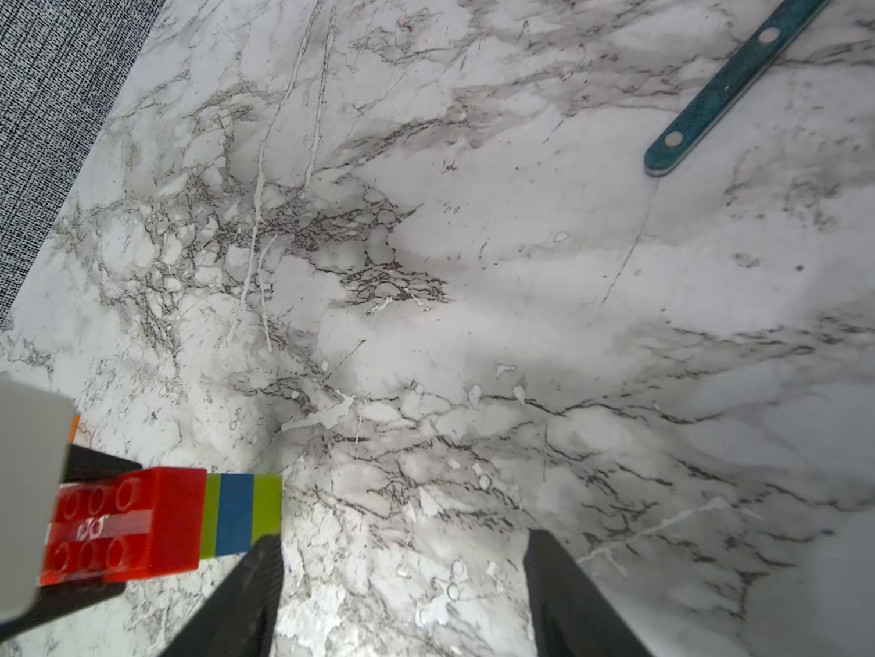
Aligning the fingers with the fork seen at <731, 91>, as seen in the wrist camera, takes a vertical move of 10.0 centimetres up.
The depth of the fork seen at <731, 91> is 15.1 centimetres.
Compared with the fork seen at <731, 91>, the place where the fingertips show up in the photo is lower.
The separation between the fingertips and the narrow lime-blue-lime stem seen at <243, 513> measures 11.3 centimetres.
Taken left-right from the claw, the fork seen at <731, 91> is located 12.7 centimetres to the right.
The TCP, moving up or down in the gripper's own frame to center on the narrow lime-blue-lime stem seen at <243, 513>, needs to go 5.9 centimetres down.
